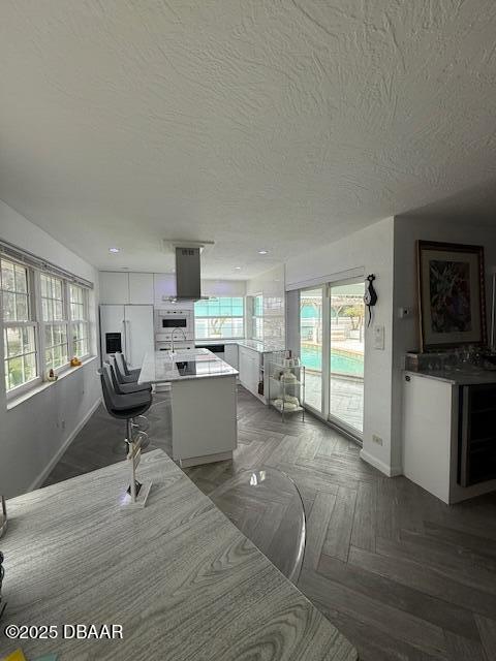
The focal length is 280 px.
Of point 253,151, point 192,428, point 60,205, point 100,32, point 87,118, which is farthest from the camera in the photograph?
point 192,428

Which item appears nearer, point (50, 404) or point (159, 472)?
point (159, 472)

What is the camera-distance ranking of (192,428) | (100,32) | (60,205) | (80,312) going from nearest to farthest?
(100,32), (60,205), (192,428), (80,312)

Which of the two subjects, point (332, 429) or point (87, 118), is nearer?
point (87, 118)

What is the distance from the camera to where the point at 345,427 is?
3.68m

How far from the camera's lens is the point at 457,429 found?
228 centimetres

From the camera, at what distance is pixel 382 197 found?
84.8 inches

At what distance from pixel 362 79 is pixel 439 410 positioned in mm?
2392

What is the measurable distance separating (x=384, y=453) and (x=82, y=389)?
4055mm

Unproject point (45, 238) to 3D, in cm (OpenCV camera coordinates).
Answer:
(-218, -100, 302)

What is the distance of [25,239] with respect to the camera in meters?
2.55

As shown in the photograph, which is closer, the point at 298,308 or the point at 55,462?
the point at 55,462

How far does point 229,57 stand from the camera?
3.21ft

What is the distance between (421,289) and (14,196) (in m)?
3.52

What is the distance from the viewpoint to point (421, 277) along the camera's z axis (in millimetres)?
2668

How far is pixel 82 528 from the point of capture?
3.25 feet

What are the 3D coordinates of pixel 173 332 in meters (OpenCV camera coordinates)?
(-1.61, 0.03, 5.99)

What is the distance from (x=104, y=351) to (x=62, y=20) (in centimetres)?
535

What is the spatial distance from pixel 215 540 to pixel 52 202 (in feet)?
8.53

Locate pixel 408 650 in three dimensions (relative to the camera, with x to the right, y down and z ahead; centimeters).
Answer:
(75, 150, 131)

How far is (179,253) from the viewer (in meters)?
3.60

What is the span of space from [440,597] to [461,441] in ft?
3.77

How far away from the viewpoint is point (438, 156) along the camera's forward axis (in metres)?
1.59
